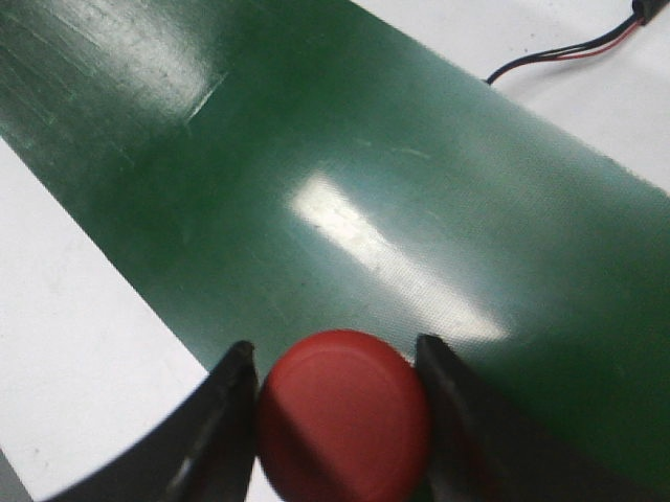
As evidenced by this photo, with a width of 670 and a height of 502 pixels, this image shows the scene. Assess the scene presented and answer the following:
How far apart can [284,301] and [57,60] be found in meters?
0.17

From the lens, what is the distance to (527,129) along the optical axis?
0.587 ft

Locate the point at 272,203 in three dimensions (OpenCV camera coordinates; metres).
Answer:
(-0.023, -0.014, 0.202)

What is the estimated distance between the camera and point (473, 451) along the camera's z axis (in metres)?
0.07

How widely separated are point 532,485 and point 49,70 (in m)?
0.27

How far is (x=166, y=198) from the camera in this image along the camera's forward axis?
0.22 meters

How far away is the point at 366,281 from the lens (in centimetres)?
18.5

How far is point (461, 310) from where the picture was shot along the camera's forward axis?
17.3cm

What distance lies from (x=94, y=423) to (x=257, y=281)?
0.520ft

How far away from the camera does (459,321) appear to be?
17.2cm

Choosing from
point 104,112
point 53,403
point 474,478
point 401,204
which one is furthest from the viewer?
point 53,403

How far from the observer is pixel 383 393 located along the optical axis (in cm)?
9.8

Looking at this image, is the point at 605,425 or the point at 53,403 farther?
the point at 53,403

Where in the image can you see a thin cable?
(565,51)

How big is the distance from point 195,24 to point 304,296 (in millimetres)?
135

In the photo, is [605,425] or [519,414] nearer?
[519,414]

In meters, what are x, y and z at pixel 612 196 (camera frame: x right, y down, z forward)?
(0.090, -0.014, 0.166)

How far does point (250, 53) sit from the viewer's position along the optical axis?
22.1cm
